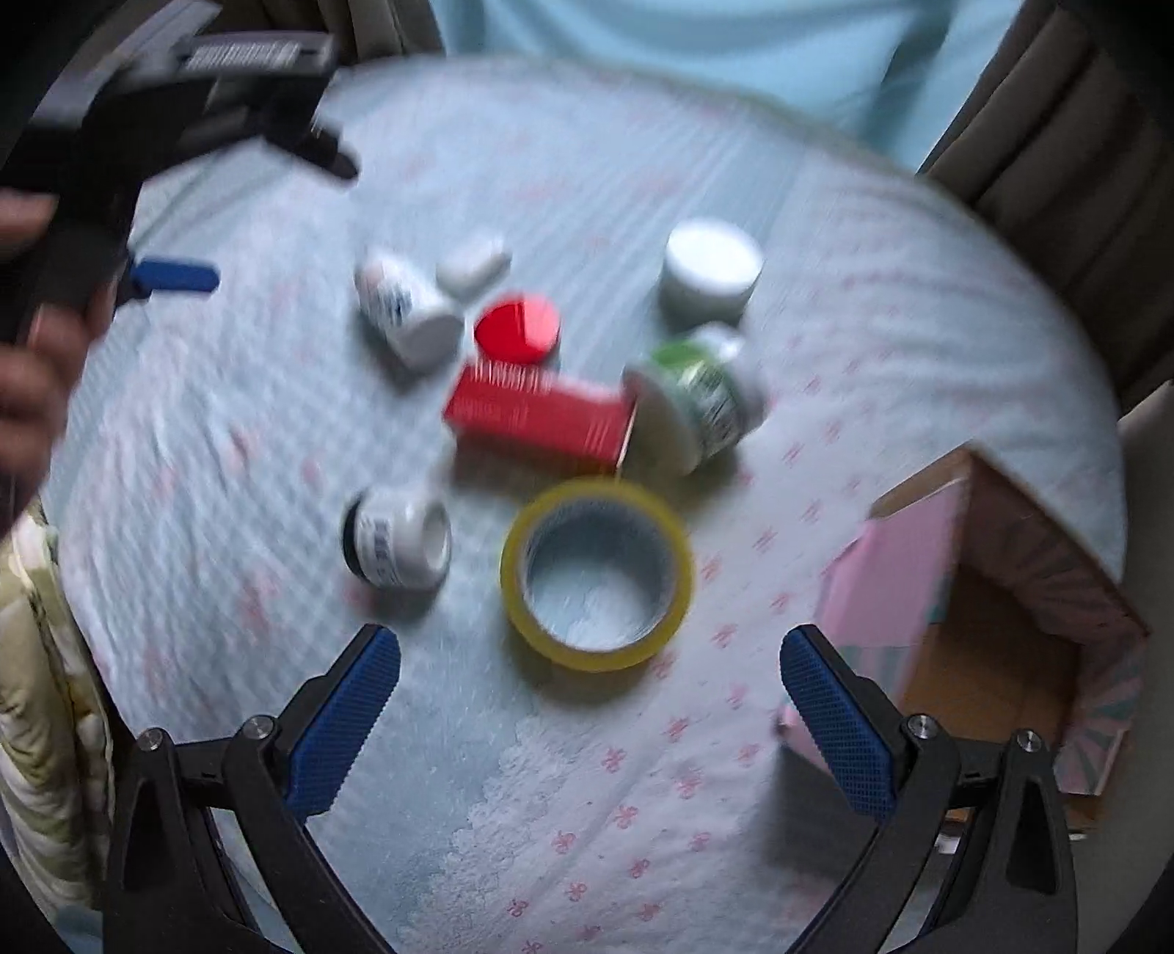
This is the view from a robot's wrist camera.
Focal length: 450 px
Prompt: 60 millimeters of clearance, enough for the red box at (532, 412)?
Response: Yes.

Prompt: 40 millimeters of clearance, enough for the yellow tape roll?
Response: No.

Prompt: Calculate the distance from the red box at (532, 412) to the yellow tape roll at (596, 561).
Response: roughly 90 millimeters

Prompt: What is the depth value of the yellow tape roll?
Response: It's 252 millimeters away.

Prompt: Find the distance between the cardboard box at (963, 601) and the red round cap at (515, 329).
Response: That's roughly 350 millimeters.

